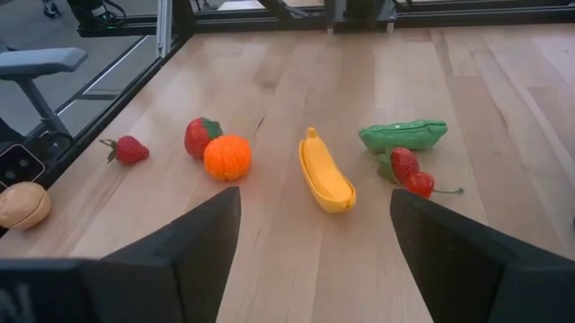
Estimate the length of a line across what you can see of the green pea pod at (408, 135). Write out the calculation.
Actual size ≈ 9.1 cm
Edges: (362, 140), (446, 132)
Size in pixels = √((446 - 362)² + (140 - 132)²) = 84 px
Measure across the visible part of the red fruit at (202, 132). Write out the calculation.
Actual size ≈ 4.6 cm
Edges: (187, 151), (212, 121)
Size in pixels = √((212 - 187)² + (151 - 121)²) = 39 px
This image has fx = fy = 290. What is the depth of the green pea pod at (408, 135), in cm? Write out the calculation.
Depth = focal length × actual size / size in pixels = 290 × 9.1 / 84 = 31.4 cm
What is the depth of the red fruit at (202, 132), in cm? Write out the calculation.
Depth = focal length × actual size / size in pixels = 290 × 4.6 / 39 = 34.2 cm
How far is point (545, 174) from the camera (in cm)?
28.5
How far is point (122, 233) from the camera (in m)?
0.290
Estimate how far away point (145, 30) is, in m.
0.663
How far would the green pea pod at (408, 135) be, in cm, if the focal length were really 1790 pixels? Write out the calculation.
Depth = focal length × actual size / size in pixels = 1790 × 9.1 / 84 = 193.9 cm
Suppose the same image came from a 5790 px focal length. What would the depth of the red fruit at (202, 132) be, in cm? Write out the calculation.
Depth = focal length × actual size / size in pixels = 5790 × 4.6 / 39 = 682.9 cm
